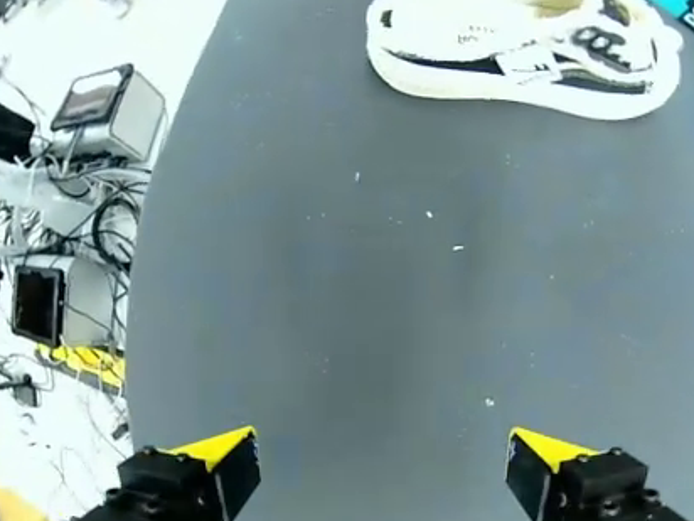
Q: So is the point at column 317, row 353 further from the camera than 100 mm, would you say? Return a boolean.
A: true
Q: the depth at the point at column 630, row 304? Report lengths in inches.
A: 7.7 in
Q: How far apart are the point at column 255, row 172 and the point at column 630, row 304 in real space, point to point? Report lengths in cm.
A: 28.0 cm
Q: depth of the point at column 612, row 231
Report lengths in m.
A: 0.205 m
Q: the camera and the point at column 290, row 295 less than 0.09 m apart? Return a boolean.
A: false
